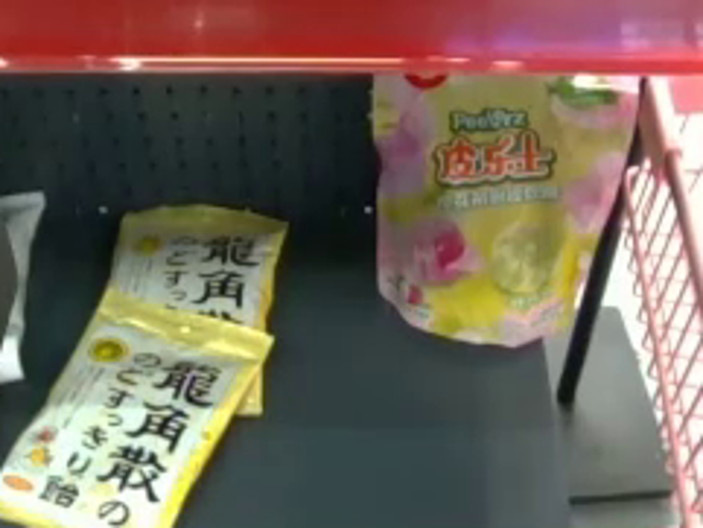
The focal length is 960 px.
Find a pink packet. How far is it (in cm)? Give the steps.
Pixel: (500, 191)
Opposite edges: (377, 210), (611, 210)
Apparent size = 611 - 377 = 234 px
Real size ≈ 15.8 cm
Depth = focal length * real size / apparent size = 960 * 15.8 / 234 = 64.8 cm
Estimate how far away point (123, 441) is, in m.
0.628
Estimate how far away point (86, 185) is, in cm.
77.2
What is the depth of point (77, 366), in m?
0.675
